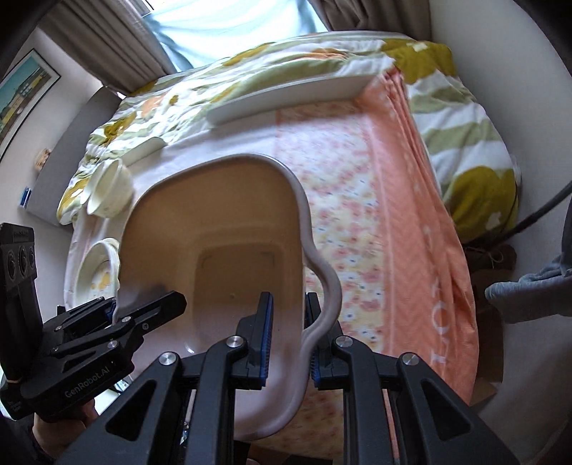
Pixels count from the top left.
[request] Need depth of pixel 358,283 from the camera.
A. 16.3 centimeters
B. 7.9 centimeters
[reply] A.
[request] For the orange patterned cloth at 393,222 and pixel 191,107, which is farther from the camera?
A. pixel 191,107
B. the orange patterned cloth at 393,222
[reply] A.
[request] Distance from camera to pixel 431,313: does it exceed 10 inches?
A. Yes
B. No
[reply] B.
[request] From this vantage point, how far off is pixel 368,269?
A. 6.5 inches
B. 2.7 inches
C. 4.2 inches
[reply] A.
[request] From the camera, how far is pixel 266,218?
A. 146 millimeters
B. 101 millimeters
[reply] A.
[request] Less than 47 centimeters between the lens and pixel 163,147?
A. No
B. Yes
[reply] B.
